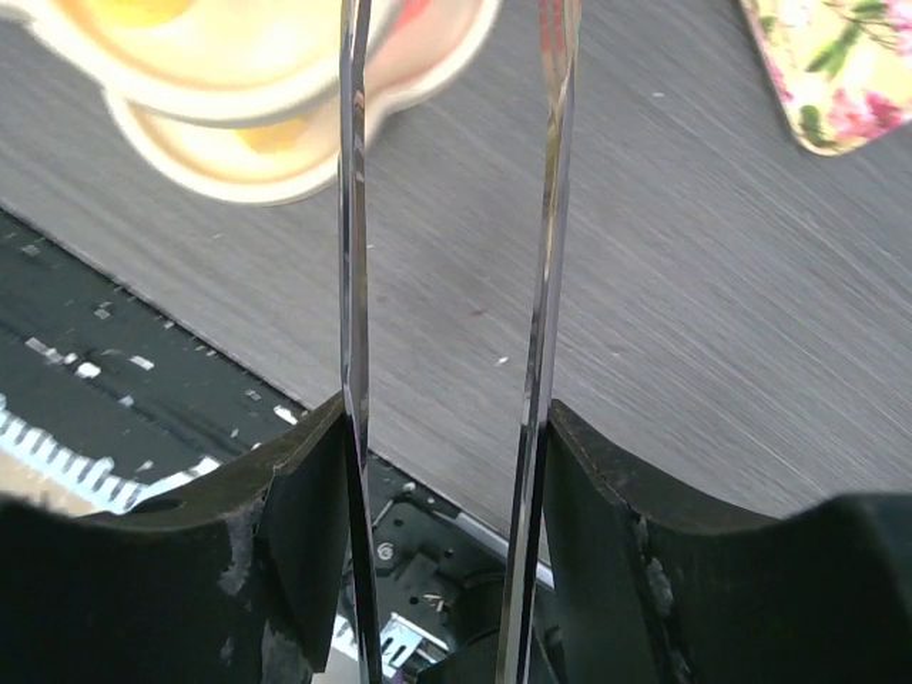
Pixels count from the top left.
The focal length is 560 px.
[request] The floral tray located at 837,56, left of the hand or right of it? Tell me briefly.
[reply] Should be right.
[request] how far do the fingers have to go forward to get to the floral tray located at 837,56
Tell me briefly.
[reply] Approx. 279 mm.
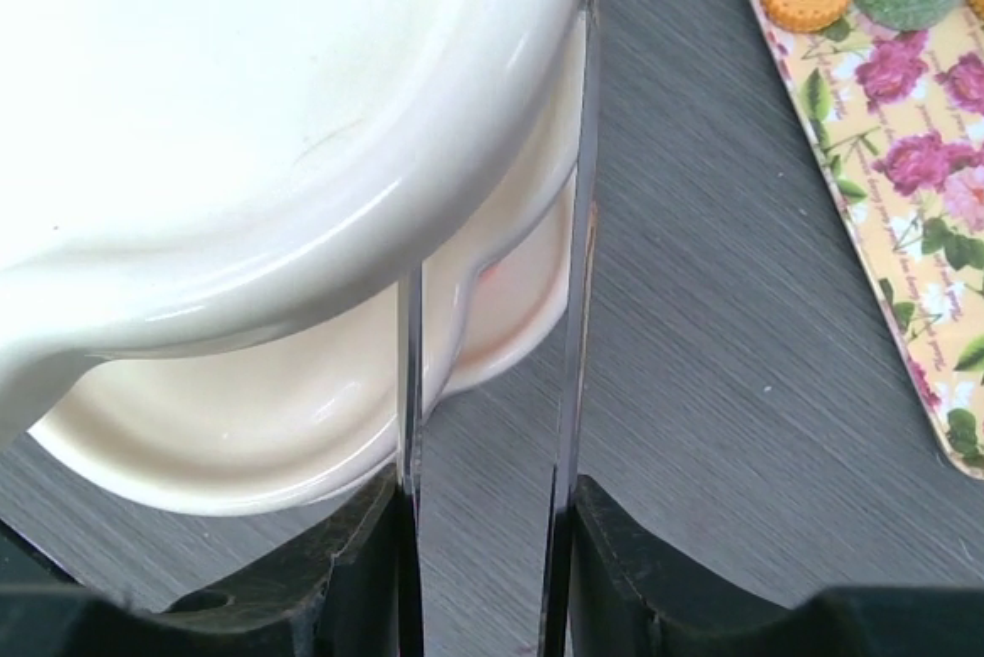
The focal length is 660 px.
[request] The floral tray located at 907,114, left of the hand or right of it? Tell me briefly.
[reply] Should be right.
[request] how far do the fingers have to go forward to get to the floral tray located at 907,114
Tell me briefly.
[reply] Approx. 240 mm.
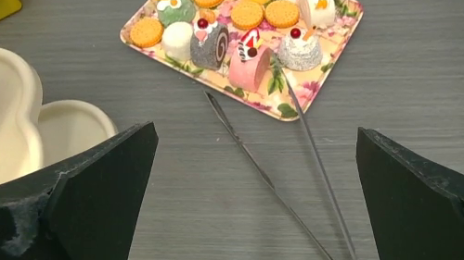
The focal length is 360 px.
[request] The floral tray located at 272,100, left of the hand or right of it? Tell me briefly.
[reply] Should be right.
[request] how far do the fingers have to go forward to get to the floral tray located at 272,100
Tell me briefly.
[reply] Approx. 202 mm.
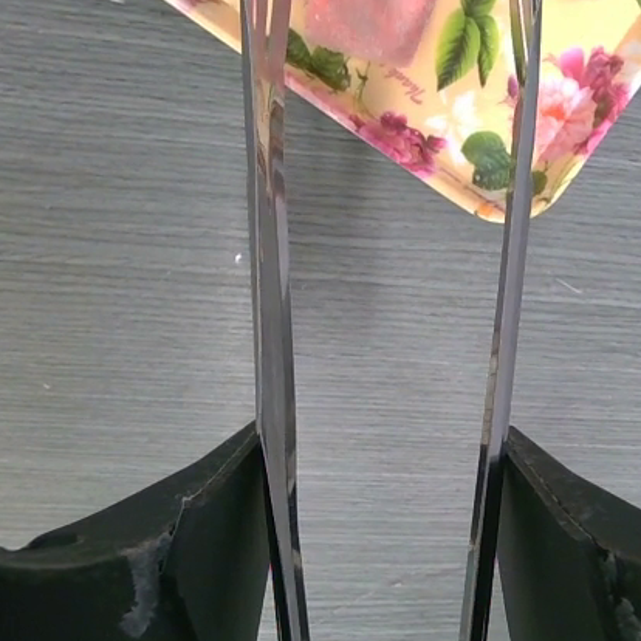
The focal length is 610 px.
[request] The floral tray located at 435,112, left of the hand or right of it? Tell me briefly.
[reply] Should be right.
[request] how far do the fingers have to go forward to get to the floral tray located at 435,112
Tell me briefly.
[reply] Approx. 125 mm.
